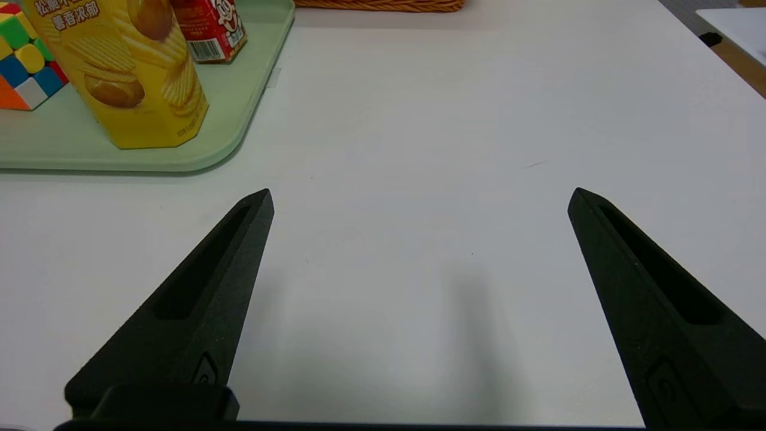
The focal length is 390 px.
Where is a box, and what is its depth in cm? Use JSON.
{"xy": [115, 42], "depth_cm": 20.5}
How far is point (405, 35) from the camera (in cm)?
37.8
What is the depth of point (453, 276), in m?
0.20
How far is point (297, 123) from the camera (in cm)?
28.2
